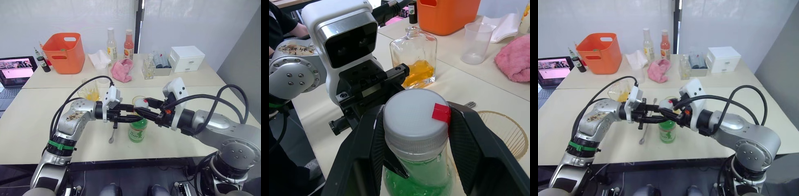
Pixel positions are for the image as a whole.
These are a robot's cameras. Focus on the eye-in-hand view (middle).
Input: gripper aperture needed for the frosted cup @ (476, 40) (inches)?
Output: My estimate is 2.4 inches.
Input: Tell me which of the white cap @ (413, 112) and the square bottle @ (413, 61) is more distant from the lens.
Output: The square bottle is further away.
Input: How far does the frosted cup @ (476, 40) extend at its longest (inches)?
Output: It comes to about 4.3 inches.
